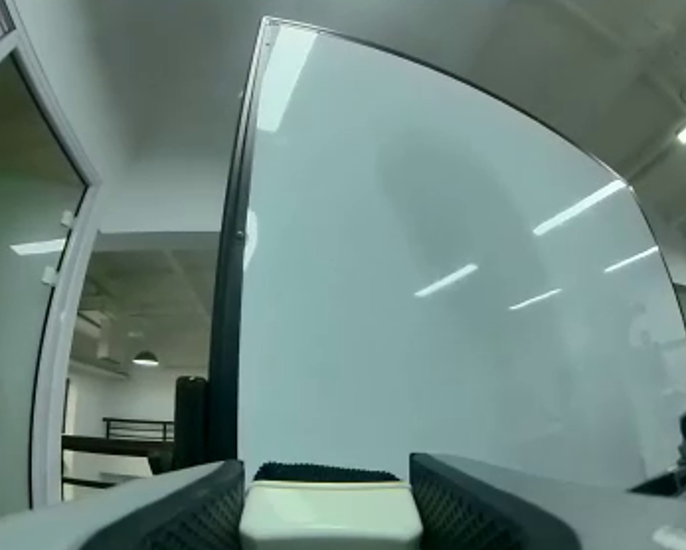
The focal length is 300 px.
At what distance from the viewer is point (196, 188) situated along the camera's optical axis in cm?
183.6

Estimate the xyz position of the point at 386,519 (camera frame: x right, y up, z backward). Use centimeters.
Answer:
(1.3, -6.6, -6.6)

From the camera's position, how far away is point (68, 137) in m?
1.184

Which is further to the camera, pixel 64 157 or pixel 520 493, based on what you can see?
pixel 64 157

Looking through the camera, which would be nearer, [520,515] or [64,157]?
[520,515]

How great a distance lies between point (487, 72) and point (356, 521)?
103.14 inches

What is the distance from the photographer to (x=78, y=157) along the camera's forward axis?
1282mm

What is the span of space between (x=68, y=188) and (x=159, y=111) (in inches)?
33.45

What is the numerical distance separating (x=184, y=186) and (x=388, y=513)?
84.80 inches

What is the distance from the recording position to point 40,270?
1097 mm

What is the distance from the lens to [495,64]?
1872mm

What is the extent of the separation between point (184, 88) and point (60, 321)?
1.667 m

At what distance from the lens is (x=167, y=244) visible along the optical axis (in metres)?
1.644

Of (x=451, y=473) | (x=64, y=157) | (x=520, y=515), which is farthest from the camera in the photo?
(x=64, y=157)

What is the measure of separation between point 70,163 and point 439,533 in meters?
2.096

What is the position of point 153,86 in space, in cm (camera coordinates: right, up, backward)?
(-123.5, 132.5, -165.9)

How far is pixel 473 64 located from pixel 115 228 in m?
2.637

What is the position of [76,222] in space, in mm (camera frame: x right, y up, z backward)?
(-1530, 360, -1365)

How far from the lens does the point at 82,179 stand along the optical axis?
1.387m

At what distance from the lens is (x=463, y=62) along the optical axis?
1.881 metres

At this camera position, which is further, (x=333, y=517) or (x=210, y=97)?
(x=210, y=97)

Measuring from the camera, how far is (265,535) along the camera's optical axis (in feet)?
0.190

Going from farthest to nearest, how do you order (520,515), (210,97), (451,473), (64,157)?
(210,97) > (64,157) > (451,473) > (520,515)
